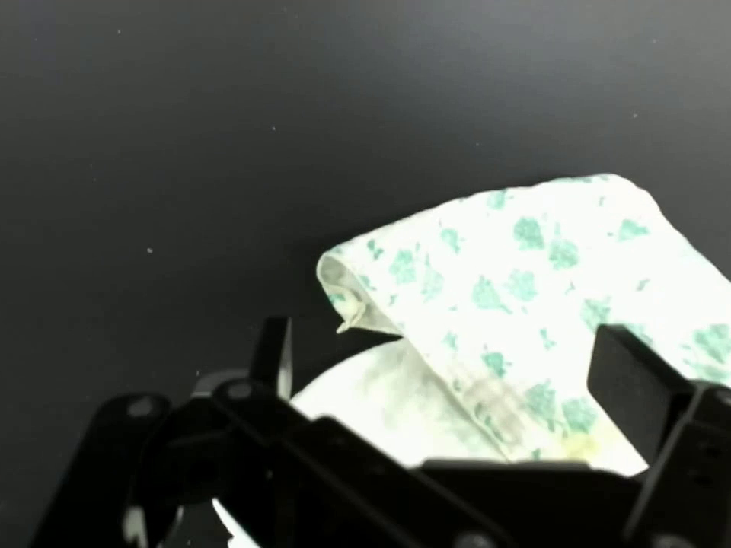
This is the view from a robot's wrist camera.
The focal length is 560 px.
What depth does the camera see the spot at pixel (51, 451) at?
Roughly 26.6 centimetres
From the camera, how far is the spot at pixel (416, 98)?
Roughly 22.4 centimetres
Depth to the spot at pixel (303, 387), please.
Roughly 26.3 centimetres
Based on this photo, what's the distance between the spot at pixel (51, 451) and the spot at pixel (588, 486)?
Roughly 26.2 centimetres
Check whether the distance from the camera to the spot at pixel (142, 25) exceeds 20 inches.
Nope
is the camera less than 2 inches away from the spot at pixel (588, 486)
Nope
